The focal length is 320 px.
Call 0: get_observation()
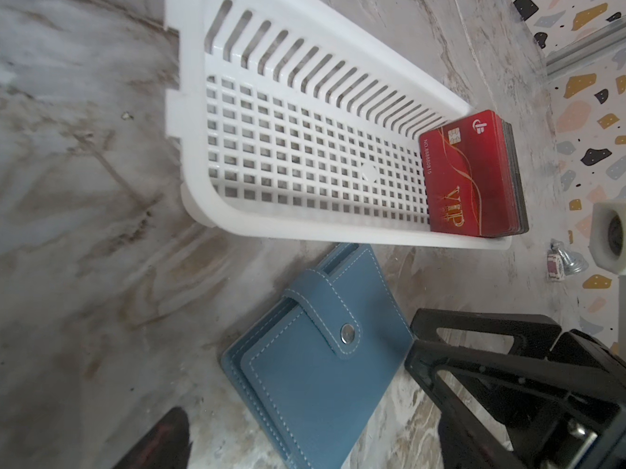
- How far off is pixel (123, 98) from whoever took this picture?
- That's 5.1 in.
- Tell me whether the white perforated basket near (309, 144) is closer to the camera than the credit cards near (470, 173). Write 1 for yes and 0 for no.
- 1
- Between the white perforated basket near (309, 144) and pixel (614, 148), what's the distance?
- Around 28.0 in, point to point.
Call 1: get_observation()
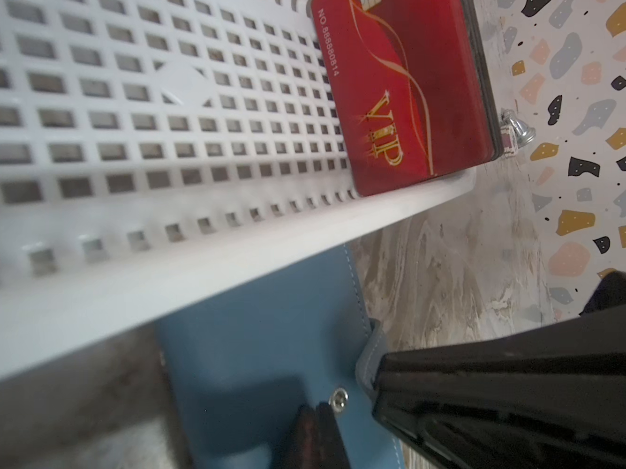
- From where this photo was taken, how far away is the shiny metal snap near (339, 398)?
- Maybe 4.2 in.
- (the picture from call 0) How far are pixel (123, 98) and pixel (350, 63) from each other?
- approx 4.6 in
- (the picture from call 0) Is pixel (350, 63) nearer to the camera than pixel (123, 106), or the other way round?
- Pixel (123, 106) is closer to the camera.
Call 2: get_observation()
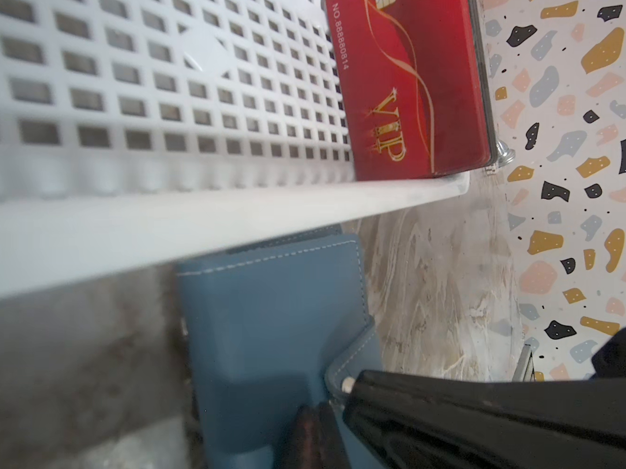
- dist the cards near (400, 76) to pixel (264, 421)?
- Roughly 5.3 in in a straight line.
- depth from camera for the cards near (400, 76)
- The camera is 5.5 in from the cards near (400, 76).
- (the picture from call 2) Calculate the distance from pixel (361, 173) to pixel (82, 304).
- The distance is about 4.7 in.
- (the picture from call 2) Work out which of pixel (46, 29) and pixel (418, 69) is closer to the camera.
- Pixel (46, 29) is the nearer one.
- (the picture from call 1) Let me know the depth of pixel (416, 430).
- 3.6 in, roughly.
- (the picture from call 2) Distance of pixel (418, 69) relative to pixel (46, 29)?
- About 4.9 in, straight-line.
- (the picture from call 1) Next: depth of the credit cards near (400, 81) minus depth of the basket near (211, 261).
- Something like 3.2 in.
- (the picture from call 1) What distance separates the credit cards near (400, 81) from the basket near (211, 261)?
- Looks like 4.6 in.
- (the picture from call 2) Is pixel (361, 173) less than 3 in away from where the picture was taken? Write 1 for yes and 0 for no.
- 0
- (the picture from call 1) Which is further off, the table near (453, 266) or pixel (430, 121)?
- The table near (453, 266) sits farther back.
